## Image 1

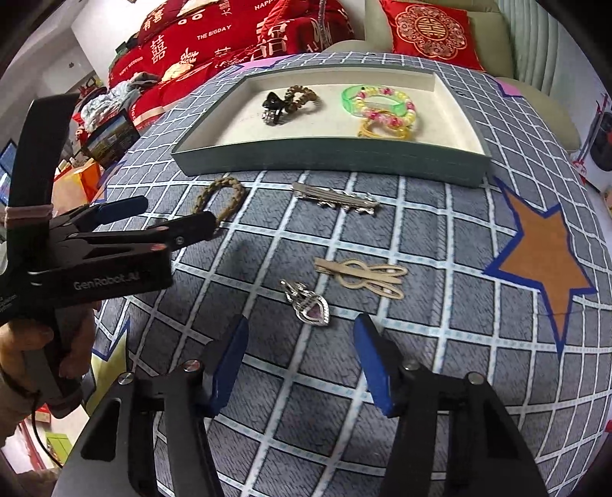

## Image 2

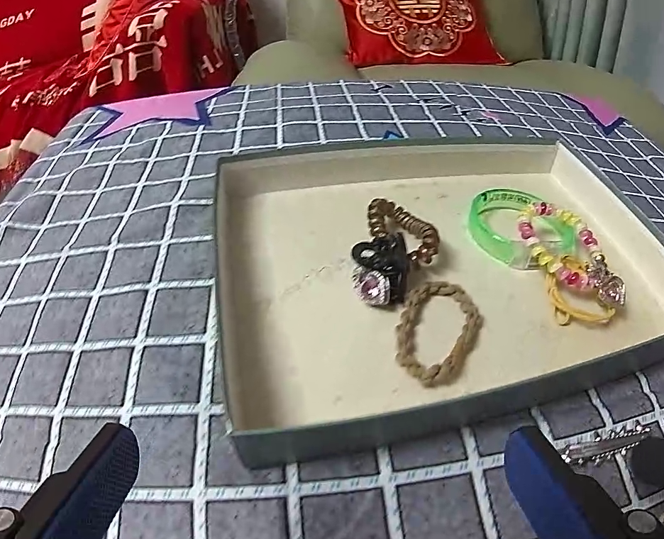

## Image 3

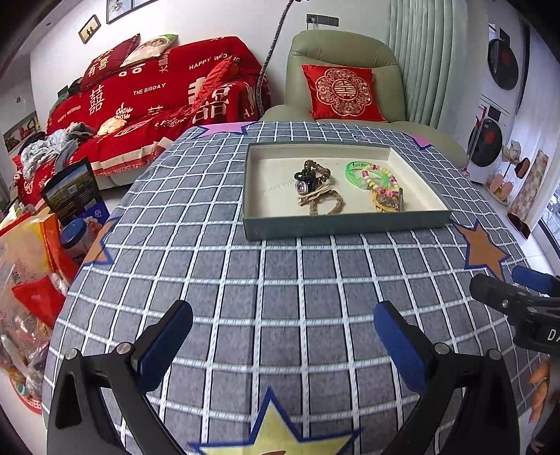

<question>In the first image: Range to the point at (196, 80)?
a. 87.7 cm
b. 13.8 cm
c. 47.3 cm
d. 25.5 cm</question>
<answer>a. 87.7 cm</answer>
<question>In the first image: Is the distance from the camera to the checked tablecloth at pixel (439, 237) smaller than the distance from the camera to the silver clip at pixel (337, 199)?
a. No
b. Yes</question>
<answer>b. Yes</answer>
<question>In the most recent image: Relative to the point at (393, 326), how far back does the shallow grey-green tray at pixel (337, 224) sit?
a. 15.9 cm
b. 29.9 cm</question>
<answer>a. 15.9 cm</answer>
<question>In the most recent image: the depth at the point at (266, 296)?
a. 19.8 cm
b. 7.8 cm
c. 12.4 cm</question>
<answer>a. 19.8 cm</answer>
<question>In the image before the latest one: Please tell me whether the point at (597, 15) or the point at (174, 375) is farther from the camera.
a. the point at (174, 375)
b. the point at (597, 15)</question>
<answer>b. the point at (597, 15)</answer>
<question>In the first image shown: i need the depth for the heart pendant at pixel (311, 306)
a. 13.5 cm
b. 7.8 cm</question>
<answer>a. 13.5 cm</answer>
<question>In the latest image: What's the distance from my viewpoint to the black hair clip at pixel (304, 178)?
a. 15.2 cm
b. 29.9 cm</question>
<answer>b. 29.9 cm</answer>
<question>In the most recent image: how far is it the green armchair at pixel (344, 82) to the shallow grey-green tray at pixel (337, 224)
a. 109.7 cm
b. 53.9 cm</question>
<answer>a. 109.7 cm</answer>
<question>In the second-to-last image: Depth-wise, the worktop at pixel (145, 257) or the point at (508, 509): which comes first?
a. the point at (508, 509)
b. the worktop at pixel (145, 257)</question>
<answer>a. the point at (508, 509)</answer>
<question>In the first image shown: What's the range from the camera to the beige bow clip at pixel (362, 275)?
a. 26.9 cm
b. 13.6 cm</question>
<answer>b. 13.6 cm</answer>
